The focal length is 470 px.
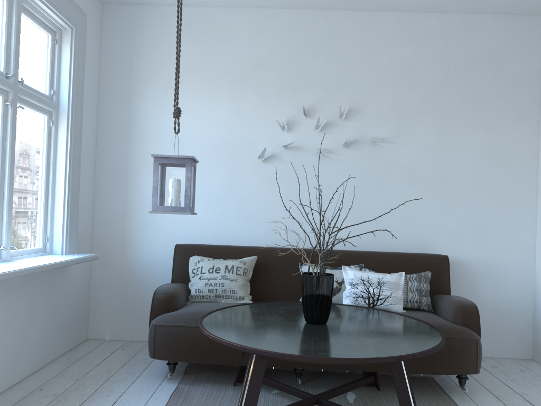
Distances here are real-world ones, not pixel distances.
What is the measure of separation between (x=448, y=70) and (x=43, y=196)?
3265 millimetres

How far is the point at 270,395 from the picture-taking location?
2807 mm

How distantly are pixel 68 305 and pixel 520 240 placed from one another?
3599 mm

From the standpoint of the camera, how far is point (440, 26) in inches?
152

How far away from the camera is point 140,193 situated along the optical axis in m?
3.91

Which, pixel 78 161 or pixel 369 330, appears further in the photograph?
pixel 78 161

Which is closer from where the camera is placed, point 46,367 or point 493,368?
point 46,367

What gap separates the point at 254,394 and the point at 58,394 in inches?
51.2

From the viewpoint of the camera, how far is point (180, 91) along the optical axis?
3.91 m

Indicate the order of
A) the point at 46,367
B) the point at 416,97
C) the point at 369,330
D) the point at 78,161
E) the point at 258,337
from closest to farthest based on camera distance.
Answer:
the point at 258,337 < the point at 369,330 < the point at 46,367 < the point at 78,161 < the point at 416,97

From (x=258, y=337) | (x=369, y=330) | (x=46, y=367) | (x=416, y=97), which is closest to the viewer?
(x=258, y=337)

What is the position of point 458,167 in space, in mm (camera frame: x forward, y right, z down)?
(3842, 1545, -359)

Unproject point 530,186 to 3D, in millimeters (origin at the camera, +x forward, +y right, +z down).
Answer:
(3824, 2124, -206)

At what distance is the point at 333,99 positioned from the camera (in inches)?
153

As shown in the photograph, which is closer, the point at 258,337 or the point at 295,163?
the point at 258,337

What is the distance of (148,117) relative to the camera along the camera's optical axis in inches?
154

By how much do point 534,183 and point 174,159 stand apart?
297 centimetres

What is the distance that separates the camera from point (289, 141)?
12.7 feet

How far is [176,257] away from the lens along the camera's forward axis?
3657 millimetres

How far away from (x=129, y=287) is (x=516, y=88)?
359 cm

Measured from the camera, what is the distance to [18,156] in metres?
2.93

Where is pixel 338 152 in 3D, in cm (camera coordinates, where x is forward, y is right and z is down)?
(387, 56, -49)

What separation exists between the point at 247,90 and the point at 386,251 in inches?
68.3
